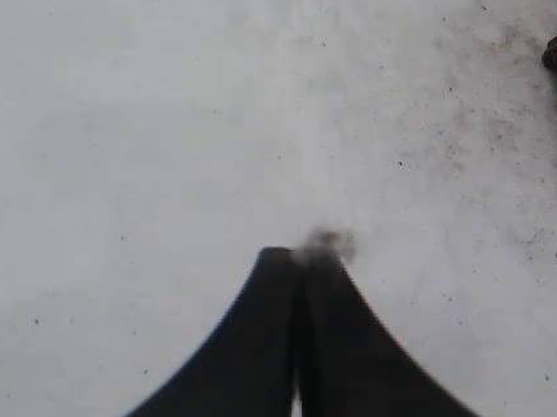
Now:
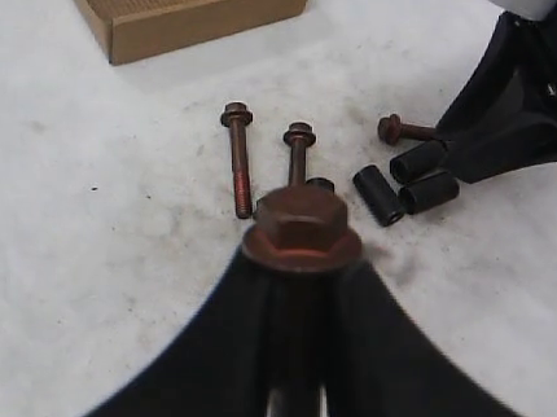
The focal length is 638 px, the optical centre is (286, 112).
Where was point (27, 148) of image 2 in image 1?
out of view
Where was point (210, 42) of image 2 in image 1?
out of view
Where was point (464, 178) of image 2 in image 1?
out of view
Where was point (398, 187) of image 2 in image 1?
out of view
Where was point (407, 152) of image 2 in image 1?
out of view
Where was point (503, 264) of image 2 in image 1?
out of view
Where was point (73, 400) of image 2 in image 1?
[383, 135]
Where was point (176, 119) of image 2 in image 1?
out of view
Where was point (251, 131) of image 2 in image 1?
out of view
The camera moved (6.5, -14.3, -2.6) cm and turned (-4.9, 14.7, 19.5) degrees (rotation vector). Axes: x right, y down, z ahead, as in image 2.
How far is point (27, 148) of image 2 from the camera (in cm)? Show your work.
Same point in image 1: out of view, so can't triangulate
Estimated depth ~ 36.1 cm
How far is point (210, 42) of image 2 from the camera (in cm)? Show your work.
Same point in image 1: out of view, so can't triangulate
Estimated depth ~ 44.2 cm
